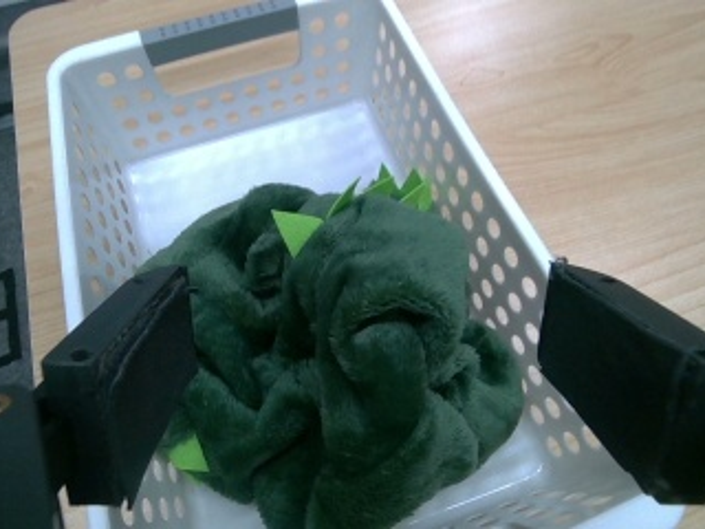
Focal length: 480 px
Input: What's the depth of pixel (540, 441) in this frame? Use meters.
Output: 0.213 m.
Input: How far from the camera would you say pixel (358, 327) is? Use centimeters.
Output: 14.1 cm.
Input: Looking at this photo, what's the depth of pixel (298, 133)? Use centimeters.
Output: 29.4 cm.
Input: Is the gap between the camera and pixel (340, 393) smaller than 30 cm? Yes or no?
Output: Yes.
